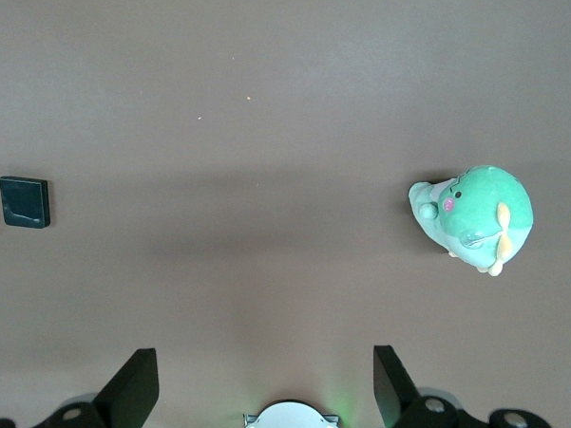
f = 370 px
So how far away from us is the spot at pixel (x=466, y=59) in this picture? Roughly 20.6 inches.
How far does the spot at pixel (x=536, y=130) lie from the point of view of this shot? Roughly 21.3 inches.
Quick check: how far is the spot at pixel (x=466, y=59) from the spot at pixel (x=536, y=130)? Roughly 6.0 inches.
